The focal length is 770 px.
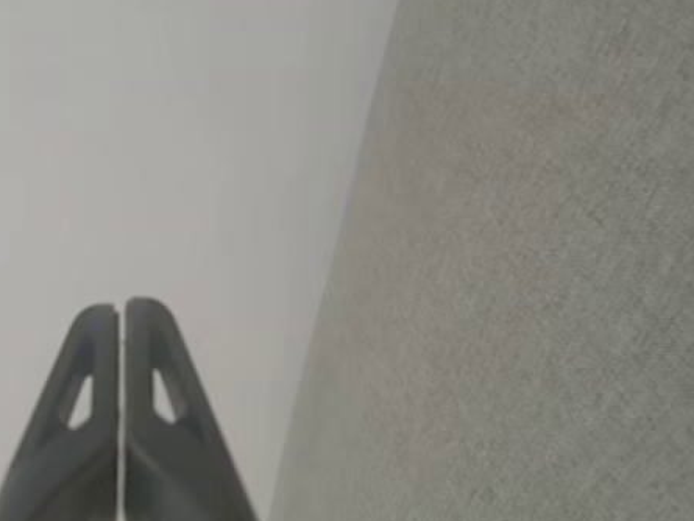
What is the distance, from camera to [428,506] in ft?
1.070

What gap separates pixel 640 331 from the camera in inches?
8.56

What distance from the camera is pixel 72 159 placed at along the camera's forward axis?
1.696 feet

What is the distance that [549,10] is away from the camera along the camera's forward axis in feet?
0.833

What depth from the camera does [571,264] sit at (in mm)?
241

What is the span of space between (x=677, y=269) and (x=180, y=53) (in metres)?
0.379

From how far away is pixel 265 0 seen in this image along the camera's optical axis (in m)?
0.512

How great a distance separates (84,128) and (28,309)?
15.5 centimetres

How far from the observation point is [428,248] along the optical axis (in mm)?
331

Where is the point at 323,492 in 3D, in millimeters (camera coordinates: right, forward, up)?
(-15, 462, -130)

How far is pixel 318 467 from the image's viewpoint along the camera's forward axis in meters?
0.470

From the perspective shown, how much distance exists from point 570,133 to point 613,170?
2.3cm

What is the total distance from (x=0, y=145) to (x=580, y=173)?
0.394m

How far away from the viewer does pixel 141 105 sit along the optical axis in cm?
51.5

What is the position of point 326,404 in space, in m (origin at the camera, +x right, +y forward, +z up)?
(-0.013, 0.462, -0.082)

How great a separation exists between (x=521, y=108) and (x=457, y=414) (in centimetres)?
11.0

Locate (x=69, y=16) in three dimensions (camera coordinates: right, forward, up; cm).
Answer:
(-17.5, 47.0, 16.0)

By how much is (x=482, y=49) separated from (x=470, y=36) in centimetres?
1.3
